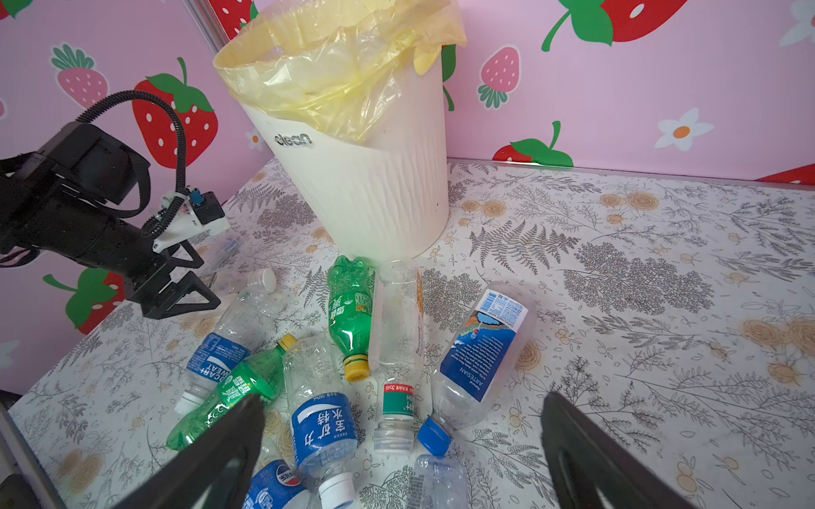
If the blue-labelled bottle at pixel (471, 375) and the white cap at pixel (191, 401) exchange spots in this image, where does the white cap at pixel (191, 401) sit relative to the blue-labelled bottle at pixel (471, 375), right or left? right
Going to the green bottle at pixel (349, 308) and then back again, does the gripper move leftward first, in the camera's view? yes
If the camera had to face the white cap at pixel (191, 401) squarely, which way would it rotate, right or left? left
